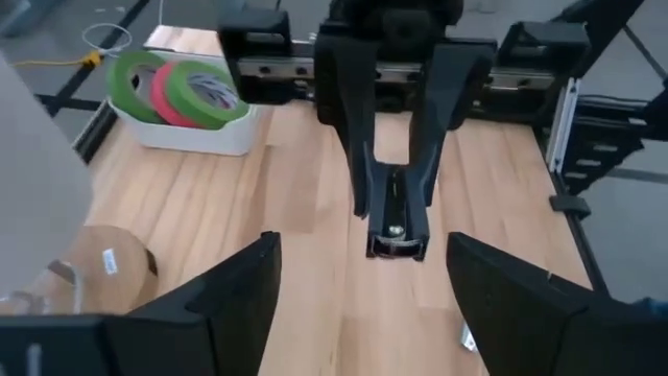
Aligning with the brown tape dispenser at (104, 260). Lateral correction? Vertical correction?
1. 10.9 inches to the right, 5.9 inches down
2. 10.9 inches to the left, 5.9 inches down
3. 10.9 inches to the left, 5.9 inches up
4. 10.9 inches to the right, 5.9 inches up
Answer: 2. 10.9 inches to the left, 5.9 inches down
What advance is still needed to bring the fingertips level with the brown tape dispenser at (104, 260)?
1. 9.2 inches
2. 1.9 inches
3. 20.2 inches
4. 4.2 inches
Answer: 1. 9.2 inches
